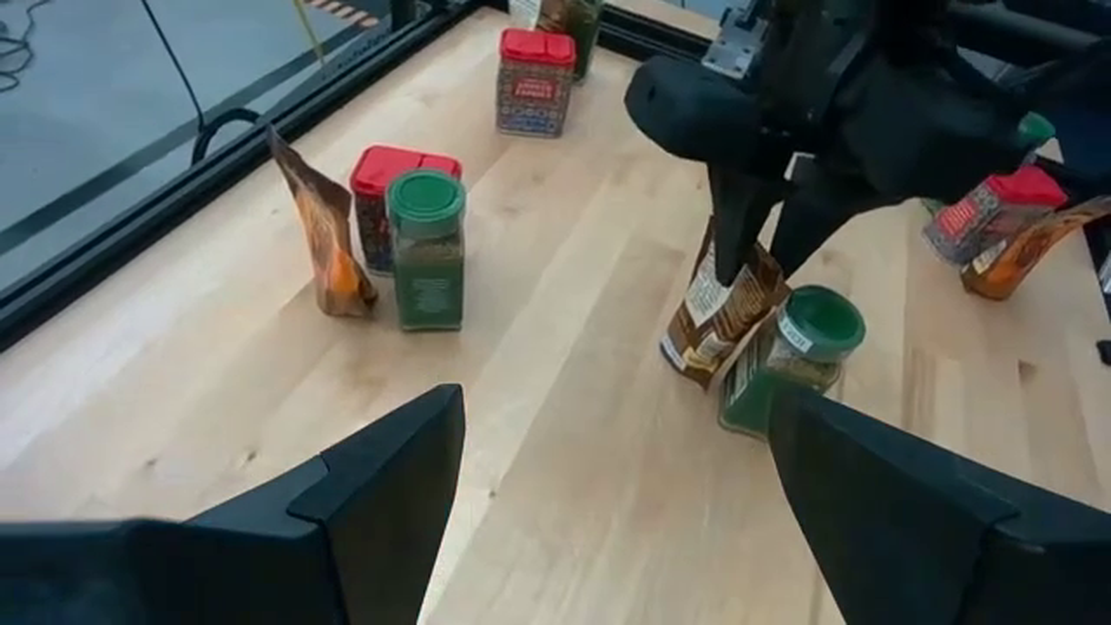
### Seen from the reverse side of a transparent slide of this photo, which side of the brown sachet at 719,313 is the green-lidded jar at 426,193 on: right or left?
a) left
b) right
b

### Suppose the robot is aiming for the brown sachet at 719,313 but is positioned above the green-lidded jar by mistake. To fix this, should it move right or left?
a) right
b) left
a

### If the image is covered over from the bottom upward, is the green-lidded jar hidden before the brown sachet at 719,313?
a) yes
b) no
b

